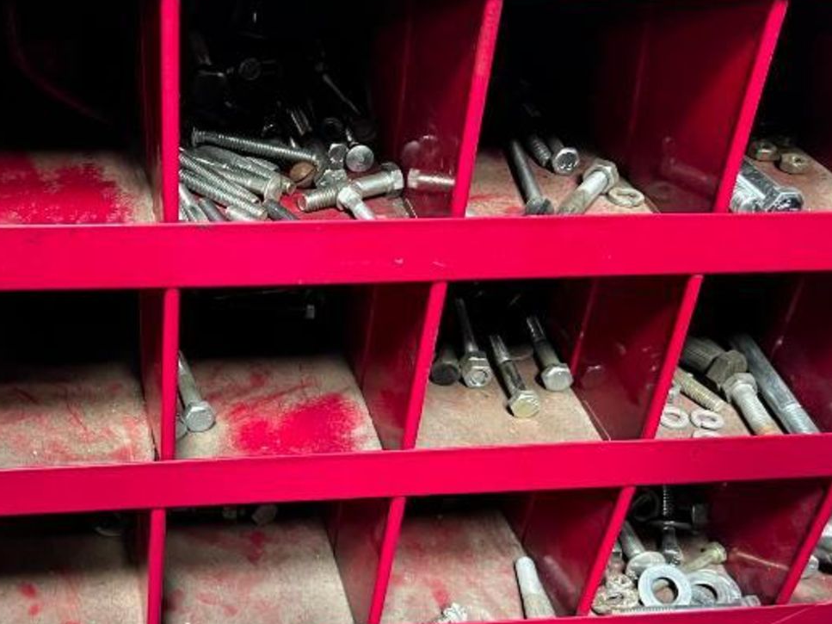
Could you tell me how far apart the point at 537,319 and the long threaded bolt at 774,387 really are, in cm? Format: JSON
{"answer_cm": 10.4}
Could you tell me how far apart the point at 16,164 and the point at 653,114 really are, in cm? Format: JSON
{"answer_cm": 23.8}
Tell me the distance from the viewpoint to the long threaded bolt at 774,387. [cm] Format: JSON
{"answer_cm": 62.5}
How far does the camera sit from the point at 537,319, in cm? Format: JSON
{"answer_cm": 64.6}
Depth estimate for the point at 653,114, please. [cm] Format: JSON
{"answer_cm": 55.4}
